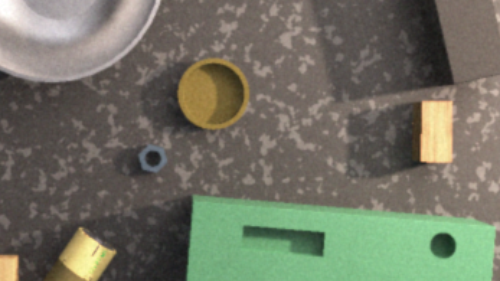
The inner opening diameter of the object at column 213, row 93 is 4.6 centimetres.
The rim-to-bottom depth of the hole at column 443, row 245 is 1.8 centimetres.
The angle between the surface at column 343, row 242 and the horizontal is 0°.
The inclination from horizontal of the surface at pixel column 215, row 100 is 0°.
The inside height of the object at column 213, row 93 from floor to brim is 1.1 centimetres.
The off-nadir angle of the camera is 3°.
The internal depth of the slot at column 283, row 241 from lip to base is 1.2 centimetres.
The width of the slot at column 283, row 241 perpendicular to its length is 1.7 centimetres.
